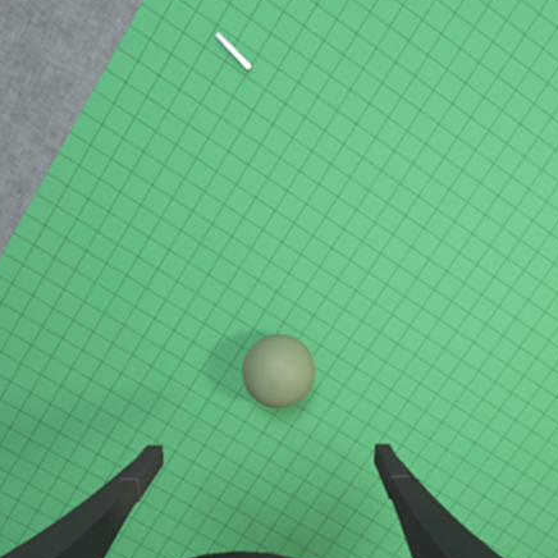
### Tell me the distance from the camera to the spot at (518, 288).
31.3 centimeters

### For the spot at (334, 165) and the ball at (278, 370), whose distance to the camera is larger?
The spot at (334, 165)

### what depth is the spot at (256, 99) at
32.6 centimeters

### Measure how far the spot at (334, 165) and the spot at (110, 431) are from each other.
34.8 centimeters

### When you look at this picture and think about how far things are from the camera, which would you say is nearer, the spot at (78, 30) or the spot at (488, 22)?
The spot at (488, 22)

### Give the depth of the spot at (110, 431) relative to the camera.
34.0 centimeters

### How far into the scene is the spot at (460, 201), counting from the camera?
31.6 centimeters

